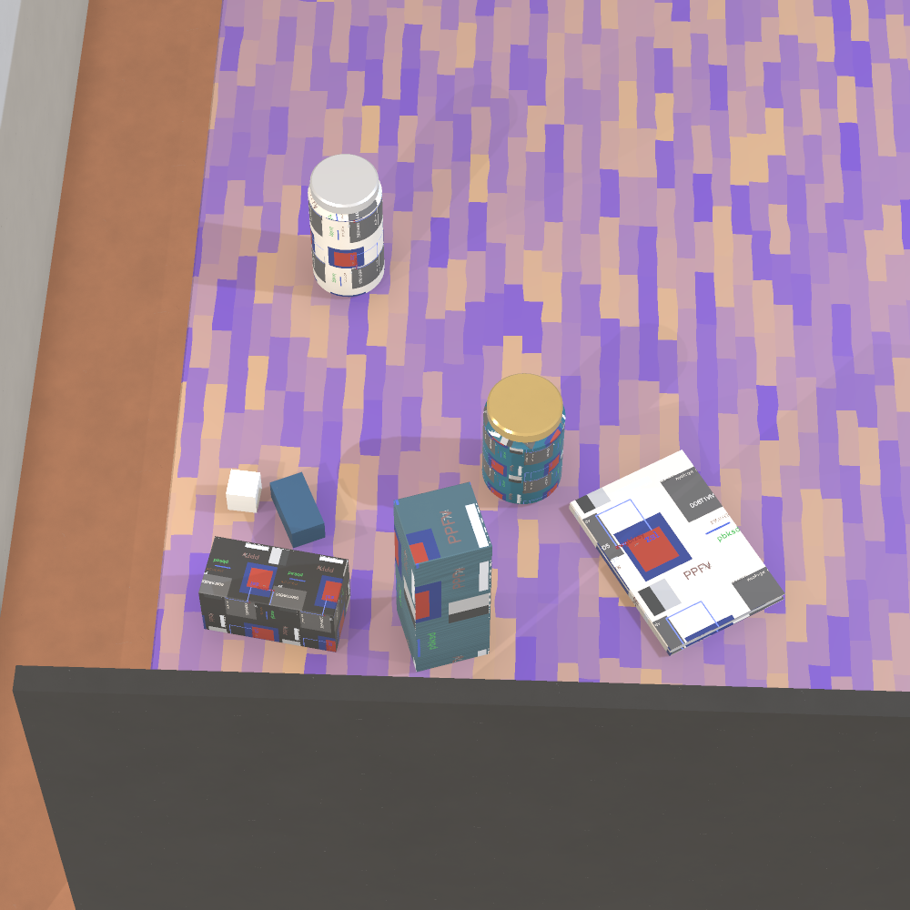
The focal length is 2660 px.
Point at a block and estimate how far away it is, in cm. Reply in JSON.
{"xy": [298, 510], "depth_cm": 258.1}
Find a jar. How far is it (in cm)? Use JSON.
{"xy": [346, 225], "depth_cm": 264.8}
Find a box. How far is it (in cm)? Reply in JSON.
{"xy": [442, 576], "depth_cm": 237.9}
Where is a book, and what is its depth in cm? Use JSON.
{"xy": [676, 551], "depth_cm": 257.5}
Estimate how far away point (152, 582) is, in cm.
326.9
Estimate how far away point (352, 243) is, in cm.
267.4
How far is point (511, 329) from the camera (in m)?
2.733
